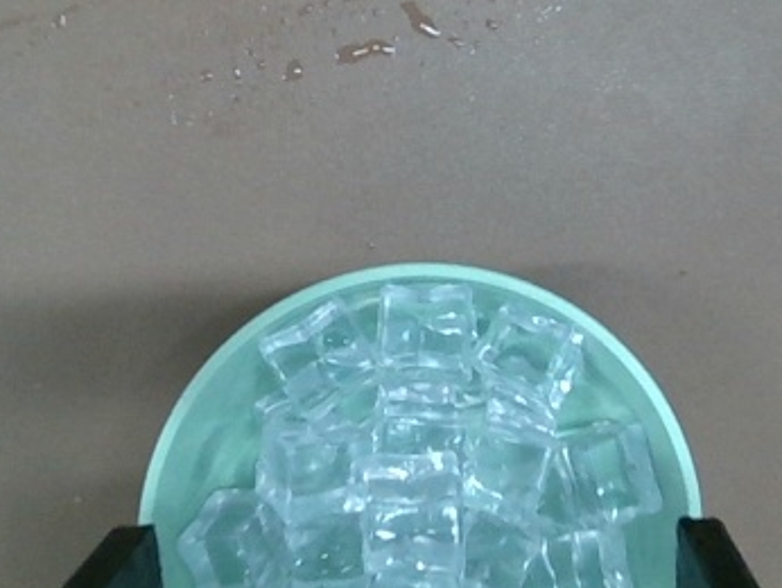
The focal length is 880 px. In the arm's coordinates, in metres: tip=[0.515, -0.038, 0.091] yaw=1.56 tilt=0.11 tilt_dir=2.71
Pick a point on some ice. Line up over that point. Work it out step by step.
Ice: pixel (419, 512)
Spot straight below the gripper: (422, 453)
Gap right in the picture ≈ -0.002 m
Gap up in the picture ≈ -0.014 m
Picture right, in the arm's axes = (cos(yaw), sin(yaw)) = (cos(1.56), sin(1.56)) = (0.011, 1.000)
Picture up, in the arm's axes = (-sin(yaw), cos(yaw)) = (-1.000, 0.011)
Move = gap right × picture right + gap up × picture up = -0.002 × (0.011, 1.000) + (-0.014) × (-1.000, 0.011) = (0.014, -0.002) m
Goal = tip + move = (0.515, -0.038) + (0.014, -0.002) = (0.529, -0.040) m
Distance to move = √(0.014² + (-0.002)²) = 0.014 m
Lined up to begin with (within 0.02 m)? 0.014 < 0.02, so yes
